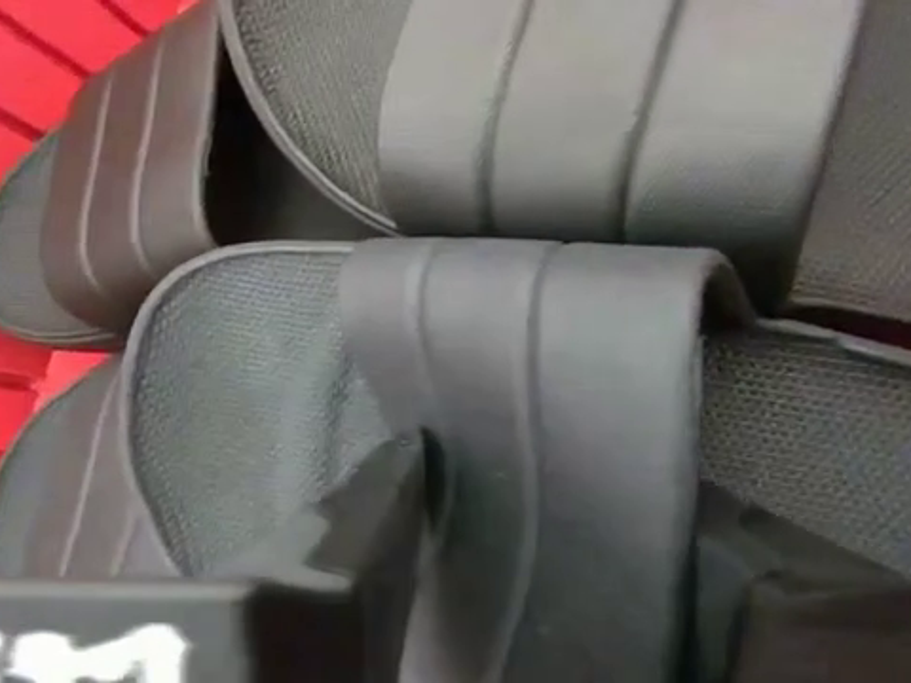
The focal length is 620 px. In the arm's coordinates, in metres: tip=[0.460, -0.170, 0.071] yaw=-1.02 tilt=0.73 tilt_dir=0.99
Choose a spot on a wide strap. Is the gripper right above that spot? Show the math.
Wide strap: at (524, 340)
Where the gripper would land: (504, 451)
Gap right in the image: about 0.011 m
Gap up in the image: about 0.011 m
Image right, in the arm's axes = (cos(yaw), sin(yaw)) = (cos(-1.02), sin(-1.02)) = (0.523, -0.852)
Image up, in the arm's axes = (-sin(yaw), cos(yaw)) = (0.852, 0.523)
Move = gap right * image right + gap up * image up = 0.011 * (0.523, -0.852) + 0.011 * (0.852, 0.523) = (0.015, -0.004) m
New position = tip + move = (0.460, -0.170) + (0.015, -0.004) = (0.475, -0.174) m
Length of the move = sqrt(0.015^2 + (-0.004)^2) = 0.016 m
Lined up (within 0.02 m)? 0.016 < 0.02, so yes
